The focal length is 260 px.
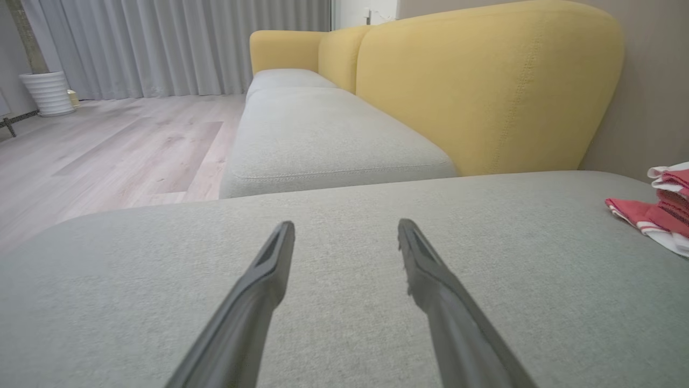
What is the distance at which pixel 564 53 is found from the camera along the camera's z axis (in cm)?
49.2

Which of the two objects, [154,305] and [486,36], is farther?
[486,36]

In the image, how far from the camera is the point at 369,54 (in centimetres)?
125.5

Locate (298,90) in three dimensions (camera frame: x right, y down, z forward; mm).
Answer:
(-214, -538, 1229)

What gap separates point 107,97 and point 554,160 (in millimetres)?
4192

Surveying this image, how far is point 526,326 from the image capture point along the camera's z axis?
20.0 cm

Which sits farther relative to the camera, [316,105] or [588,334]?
[316,105]

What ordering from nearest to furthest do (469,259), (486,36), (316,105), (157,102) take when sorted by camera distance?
(469,259) < (486,36) < (316,105) < (157,102)

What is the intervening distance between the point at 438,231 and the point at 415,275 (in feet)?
0.765

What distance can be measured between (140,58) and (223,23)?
102.3cm

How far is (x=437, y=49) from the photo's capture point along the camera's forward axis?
75.2 cm

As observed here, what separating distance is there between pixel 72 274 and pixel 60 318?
6.2cm

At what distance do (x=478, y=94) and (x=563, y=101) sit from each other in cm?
17.1

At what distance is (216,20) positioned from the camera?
2892 millimetres

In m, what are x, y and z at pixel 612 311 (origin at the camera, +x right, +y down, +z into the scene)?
(0.228, 0.090, 0.212)

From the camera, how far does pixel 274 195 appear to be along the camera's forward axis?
0.401m

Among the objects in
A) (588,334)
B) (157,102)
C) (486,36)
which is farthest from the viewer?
(157,102)

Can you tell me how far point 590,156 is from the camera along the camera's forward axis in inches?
25.77

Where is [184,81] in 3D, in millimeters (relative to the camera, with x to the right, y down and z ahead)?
(-1917, -1492, 3106)

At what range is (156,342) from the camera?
186 mm

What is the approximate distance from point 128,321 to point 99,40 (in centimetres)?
399.7

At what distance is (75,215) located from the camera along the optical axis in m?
0.959
